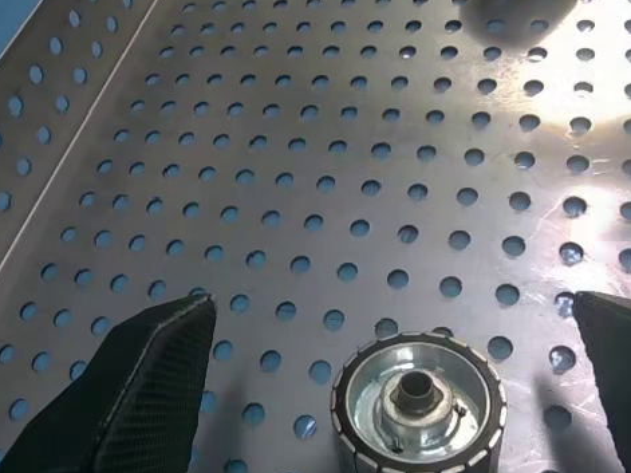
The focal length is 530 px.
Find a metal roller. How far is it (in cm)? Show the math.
Position in the image: (419, 403)
Endpoints: (336, 430), (503, 430)
Size in pixels = 503 - 336 = 167 px
Actual size ≈ 3.4 cm
Depth = focal length × actual size / size in pixels = 530 × 3.4 / 167 = 10.8 cm
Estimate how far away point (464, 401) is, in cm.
11.2
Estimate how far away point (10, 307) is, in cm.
17.6
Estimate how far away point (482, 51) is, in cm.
18.4
